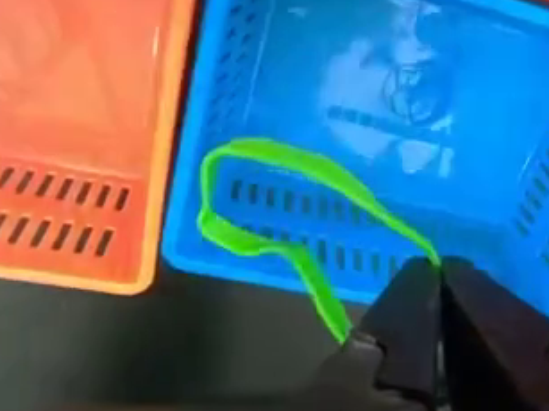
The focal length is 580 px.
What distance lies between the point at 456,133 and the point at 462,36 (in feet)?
0.132

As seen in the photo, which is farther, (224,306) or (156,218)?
(224,306)

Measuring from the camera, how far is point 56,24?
218mm

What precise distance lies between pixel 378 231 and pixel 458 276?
14.4cm

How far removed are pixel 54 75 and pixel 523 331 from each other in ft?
0.664

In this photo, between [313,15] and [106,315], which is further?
[106,315]

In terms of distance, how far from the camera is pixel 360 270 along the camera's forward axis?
0.217m

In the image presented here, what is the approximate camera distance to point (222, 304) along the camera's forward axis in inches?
11.23

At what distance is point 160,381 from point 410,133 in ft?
0.594

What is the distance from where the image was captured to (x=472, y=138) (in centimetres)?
23.4

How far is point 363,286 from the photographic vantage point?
0.211 meters

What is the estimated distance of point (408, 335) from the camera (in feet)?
0.238

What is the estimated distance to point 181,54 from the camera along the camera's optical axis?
166mm

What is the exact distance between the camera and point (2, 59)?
0.740ft

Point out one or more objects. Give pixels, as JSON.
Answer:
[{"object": "green rubber band", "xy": [270, 201]}]

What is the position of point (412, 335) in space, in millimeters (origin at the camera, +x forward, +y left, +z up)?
(73, -18, -17)

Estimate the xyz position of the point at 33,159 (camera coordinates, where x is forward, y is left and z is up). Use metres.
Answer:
(0.244, 0.092, 0.018)

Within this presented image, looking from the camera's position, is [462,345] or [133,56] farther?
[133,56]
